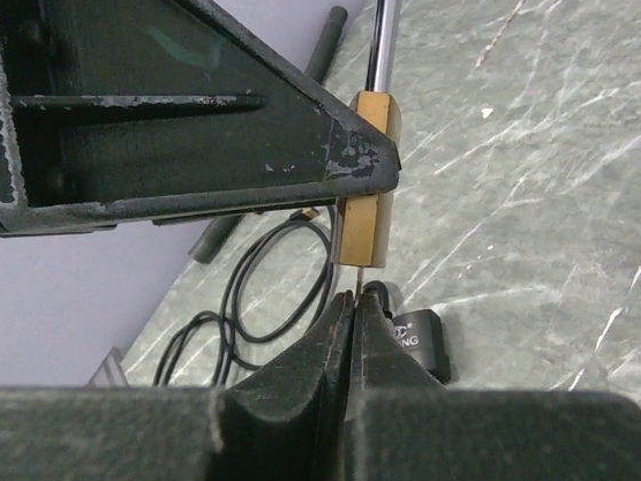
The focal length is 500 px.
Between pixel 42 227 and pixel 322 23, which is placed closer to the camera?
pixel 42 227

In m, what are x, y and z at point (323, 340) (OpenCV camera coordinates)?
(0.001, 0.021, 0.104)

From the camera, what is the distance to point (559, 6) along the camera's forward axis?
420mm

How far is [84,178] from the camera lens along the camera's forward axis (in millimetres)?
115

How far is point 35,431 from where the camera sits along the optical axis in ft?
0.110

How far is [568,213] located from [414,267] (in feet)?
0.406

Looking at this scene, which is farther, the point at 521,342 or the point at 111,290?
the point at 111,290

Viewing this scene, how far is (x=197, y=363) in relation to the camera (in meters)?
0.542

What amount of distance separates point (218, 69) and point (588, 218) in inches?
10.82

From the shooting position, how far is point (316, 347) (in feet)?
0.327

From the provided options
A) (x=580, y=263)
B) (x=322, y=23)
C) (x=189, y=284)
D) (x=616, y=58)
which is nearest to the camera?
(x=580, y=263)

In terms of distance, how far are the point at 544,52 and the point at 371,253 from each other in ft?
1.212

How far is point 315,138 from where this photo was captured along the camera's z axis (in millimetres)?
118

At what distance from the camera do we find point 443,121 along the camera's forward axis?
45.4 centimetres

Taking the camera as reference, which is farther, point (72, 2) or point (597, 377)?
point (597, 377)

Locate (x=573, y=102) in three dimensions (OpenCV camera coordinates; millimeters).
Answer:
(192, -105, 360)

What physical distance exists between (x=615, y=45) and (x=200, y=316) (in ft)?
1.538

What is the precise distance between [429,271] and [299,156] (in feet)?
0.916

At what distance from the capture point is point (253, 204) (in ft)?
0.388

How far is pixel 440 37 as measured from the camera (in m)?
0.523

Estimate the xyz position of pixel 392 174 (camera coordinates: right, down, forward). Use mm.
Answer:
(18, -16, 120)

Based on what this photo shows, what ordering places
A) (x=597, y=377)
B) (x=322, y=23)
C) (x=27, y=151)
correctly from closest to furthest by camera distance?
(x=27, y=151)
(x=597, y=377)
(x=322, y=23)

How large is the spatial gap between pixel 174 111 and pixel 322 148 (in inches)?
1.31
